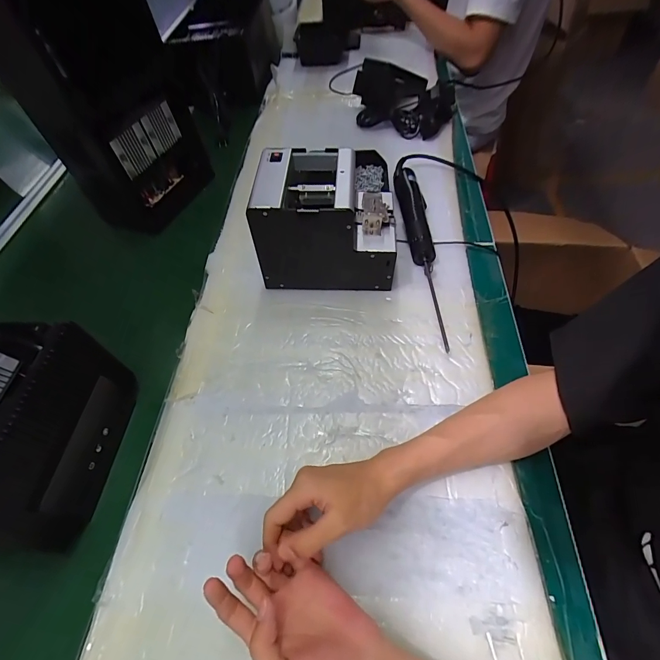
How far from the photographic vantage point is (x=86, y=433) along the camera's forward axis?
0.386 metres

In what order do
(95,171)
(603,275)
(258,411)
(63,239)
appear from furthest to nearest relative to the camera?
(603,275) > (63,239) > (95,171) > (258,411)

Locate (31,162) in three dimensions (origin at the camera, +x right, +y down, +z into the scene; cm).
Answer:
(-66.9, -37.5, 82.8)

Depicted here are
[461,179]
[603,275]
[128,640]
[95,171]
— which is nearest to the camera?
[128,640]

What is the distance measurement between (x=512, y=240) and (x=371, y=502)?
92.4 cm

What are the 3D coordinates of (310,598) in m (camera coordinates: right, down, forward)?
(-0.016, 0.220, 0.302)

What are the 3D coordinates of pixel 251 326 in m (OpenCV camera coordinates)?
(-0.104, -0.005, 0.494)

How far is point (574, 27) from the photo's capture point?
136.1cm

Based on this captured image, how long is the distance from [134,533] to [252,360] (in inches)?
8.44

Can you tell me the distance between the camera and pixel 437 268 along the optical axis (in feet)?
1.770

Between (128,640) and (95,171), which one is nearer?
(128,640)

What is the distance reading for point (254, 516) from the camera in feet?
1.202

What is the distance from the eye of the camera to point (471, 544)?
346 millimetres

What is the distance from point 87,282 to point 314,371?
0.501 metres

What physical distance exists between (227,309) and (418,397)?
0.287 metres

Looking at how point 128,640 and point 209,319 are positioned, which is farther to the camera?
point 209,319

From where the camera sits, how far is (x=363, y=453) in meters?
0.399

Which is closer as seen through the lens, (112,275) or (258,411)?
(258,411)

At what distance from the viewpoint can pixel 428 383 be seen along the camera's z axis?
44.2cm

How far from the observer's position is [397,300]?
0.513 meters

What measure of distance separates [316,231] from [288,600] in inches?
14.41

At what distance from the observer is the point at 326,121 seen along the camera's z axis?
0.790m

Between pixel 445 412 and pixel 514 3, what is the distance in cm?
89.3
